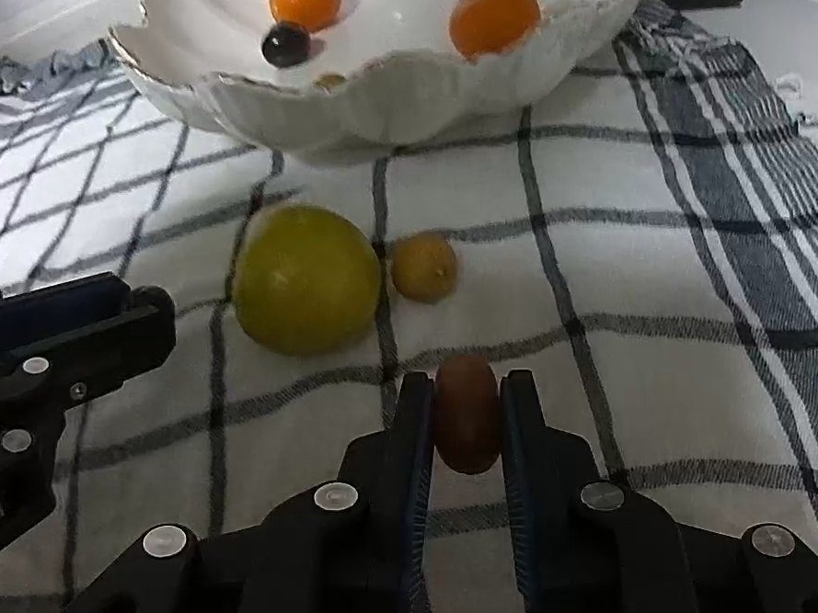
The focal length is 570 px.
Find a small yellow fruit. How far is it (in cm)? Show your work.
Location: (424, 263)
Edges: (424, 232), (424, 301)
Size in the image = 301 - 232 = 69 px
Physical size ~ 2.3 cm
Distance from the camera = focal length * physical size / size in the image = 570 * 2.3 / 69 = 19.0 cm
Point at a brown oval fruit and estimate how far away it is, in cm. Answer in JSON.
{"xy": [466, 408], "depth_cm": 11.7}
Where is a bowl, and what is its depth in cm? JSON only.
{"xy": [384, 76], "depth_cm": 17.5}
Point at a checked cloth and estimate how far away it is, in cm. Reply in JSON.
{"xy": [706, 309], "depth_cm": 17.8}
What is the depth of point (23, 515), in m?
0.073
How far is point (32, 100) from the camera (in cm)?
35.6
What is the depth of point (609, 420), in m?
0.156
